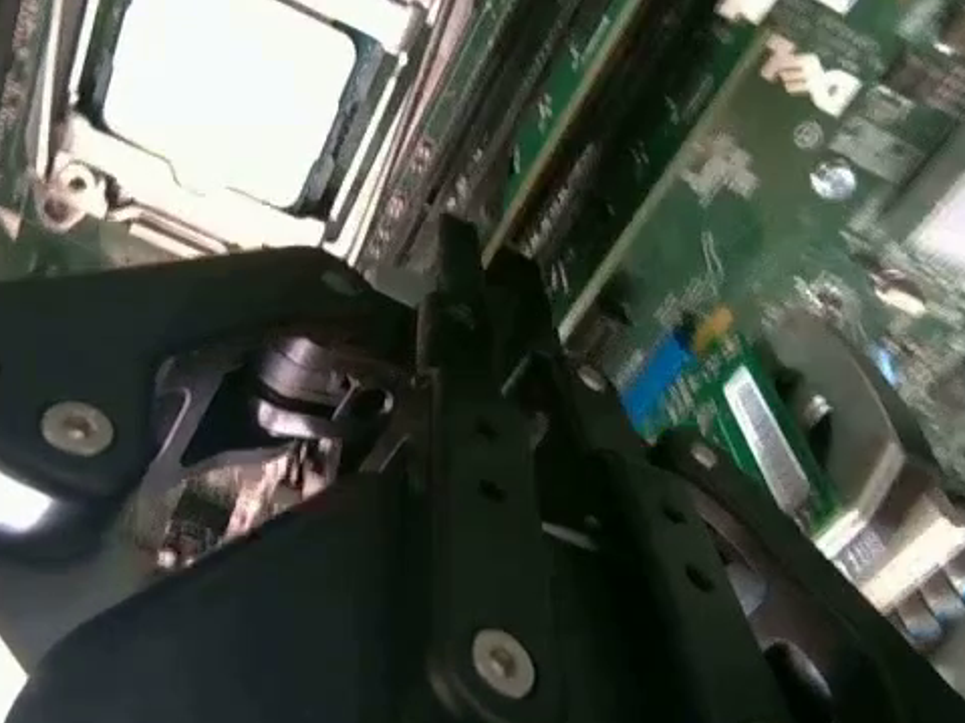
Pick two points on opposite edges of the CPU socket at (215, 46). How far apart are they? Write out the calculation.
Actual size: about 7.8 cm
Endpoints: (52, 20), (442, 83)
Size in the image = sqrt((442 - 52)^2 + (83 - 20)^2) = 395 px
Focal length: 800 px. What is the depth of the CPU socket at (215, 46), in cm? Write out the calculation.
Distance = focal length * actual size / size in the image = 800 * 7.8 / 395 = 15.8 cm
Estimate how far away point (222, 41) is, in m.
0.154
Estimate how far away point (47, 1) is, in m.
0.157
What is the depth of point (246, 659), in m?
0.064
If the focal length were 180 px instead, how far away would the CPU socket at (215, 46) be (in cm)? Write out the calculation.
Distance = focal length * actual size / size in the image = 180 * 7.8 / 395 = 3.6 cm
